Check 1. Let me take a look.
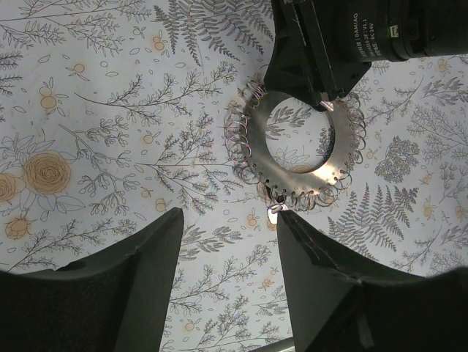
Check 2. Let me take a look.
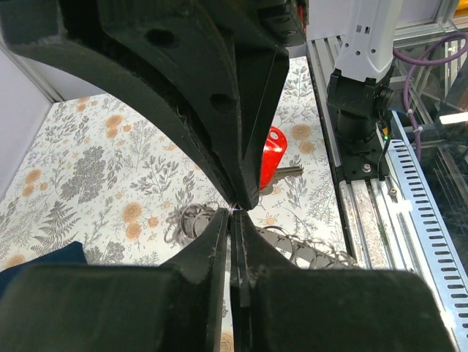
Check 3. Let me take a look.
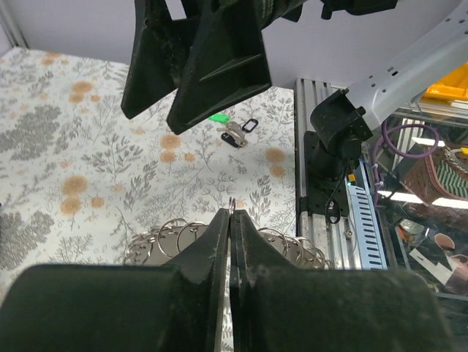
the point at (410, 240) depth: 46.0cm
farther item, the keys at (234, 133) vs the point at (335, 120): the keys at (234, 133)
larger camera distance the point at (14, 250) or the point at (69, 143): the point at (69, 143)
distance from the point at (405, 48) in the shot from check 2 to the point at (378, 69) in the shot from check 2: 39.4cm
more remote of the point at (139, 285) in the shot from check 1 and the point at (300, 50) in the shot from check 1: the point at (300, 50) in the shot from check 1
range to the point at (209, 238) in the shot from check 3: 10.0cm
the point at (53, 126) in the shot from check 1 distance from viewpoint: 26.0cm
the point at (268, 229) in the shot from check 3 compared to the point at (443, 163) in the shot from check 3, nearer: the point at (268, 229) in the shot from check 3
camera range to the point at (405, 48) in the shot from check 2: 65.3cm
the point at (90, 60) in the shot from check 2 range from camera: 6.8cm
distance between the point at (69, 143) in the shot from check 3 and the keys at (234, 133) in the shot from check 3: 30.9cm
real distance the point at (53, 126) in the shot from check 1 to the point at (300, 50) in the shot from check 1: 22.7cm
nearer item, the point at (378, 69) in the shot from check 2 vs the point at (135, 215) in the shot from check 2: the point at (378, 69) in the shot from check 2
